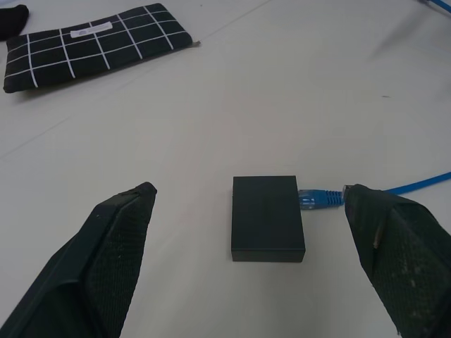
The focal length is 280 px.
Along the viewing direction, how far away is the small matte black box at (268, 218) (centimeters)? 18 cm
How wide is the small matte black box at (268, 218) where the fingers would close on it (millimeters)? 43 mm
